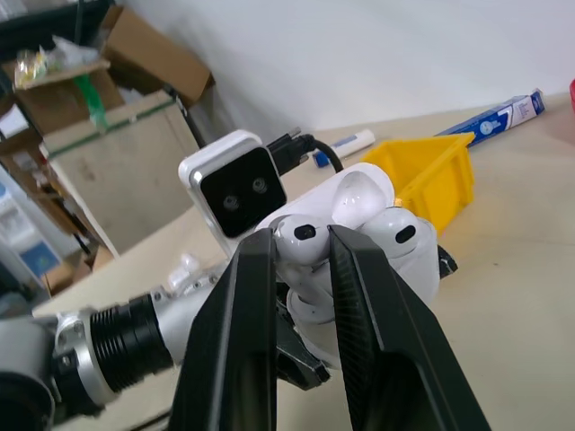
At what distance from the camera does the point at (46, 113) appear in mm? Just the number.
985

What's nearer the camera in this picture, the glossy white earbud at (300, 237) or the point at (207, 160)?
glossy white earbud at (300, 237)

What distance separates the point at (506, 261) from the camera in mm? Just the number.
298

Estimate the real-world distance between the glossy white earbud at (300, 237) and the point at (385, 304). Answer in mm. Just the number.
37

What's the z-distance of the point at (385, 304) from the camera in mm? Just the number.
64

Which of the point at (243, 201) or the point at (111, 180) is the shorter distance from the camera?
point at (243, 201)

Let me know the depth of the point at (404, 250). Answer in mm. Just the number.
115

Compute the norm of the vector from the point at (111, 180) to the point at (404, 250). Answer in mm. Just the number.
1105

